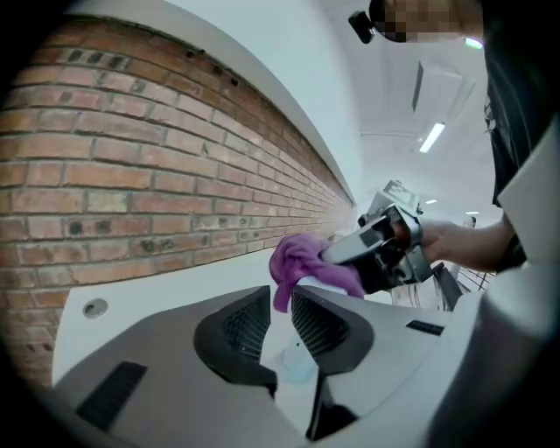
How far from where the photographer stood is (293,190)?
81.1 cm

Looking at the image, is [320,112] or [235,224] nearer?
[235,224]

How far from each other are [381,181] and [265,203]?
142.78 inches

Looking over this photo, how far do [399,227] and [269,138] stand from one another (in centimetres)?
60.0

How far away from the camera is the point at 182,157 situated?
30.2 centimetres

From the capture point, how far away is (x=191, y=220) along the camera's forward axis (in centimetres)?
36.5

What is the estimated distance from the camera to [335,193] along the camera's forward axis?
1.69 metres

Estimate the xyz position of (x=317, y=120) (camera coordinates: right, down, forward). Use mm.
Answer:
(195, -528, 567)

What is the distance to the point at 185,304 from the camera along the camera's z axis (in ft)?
0.81

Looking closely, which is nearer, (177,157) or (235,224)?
(177,157)

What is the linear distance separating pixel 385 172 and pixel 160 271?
13.257 feet

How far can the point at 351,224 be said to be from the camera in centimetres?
339.4

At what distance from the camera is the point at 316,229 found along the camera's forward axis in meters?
1.34

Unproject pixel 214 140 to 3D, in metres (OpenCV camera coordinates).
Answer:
(-0.206, -0.266, 0.361)

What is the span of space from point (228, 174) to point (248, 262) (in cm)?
34.7

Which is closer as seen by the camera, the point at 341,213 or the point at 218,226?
the point at 218,226

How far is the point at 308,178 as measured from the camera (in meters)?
0.95
